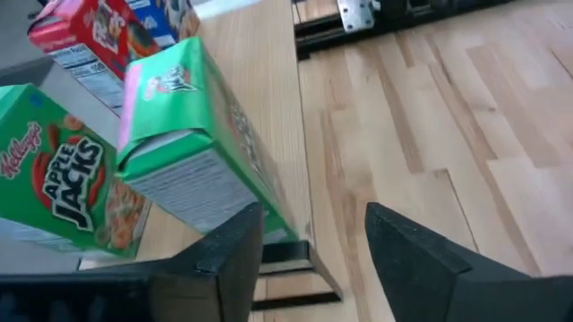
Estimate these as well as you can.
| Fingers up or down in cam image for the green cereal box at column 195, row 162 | up |
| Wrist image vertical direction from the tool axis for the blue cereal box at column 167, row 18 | up |
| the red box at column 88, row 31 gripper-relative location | left: 162 millimetres / up: 75 millimetres / forward: 139 millimetres |
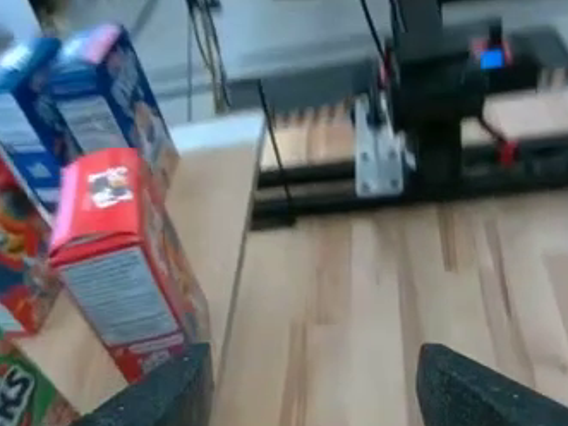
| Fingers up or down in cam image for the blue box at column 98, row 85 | up |
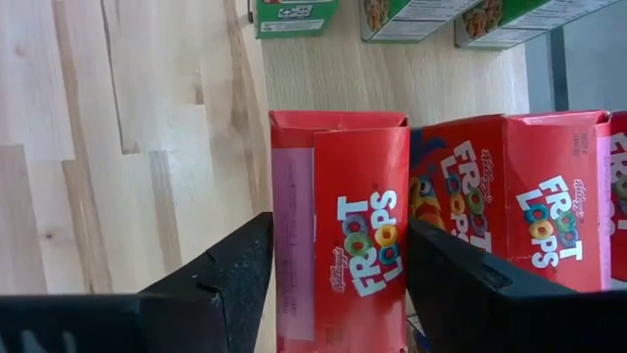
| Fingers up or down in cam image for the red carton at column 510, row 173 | up |
